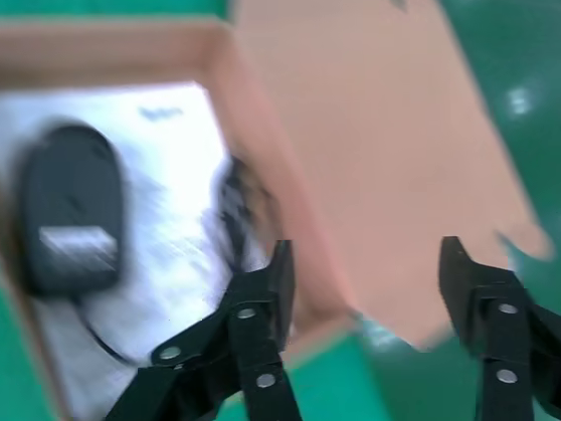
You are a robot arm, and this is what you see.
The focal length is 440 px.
The distance from the camera to the mouse is 269mm.
A ruler laid along the mouse would read about 113mm.
